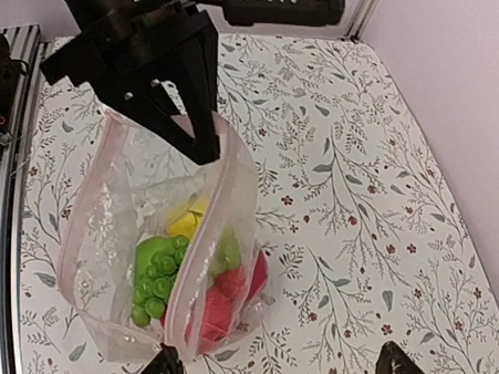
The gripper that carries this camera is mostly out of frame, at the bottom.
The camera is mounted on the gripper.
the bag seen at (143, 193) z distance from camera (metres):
0.28
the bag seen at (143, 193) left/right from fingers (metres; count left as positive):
0.10
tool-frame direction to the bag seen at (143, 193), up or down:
down
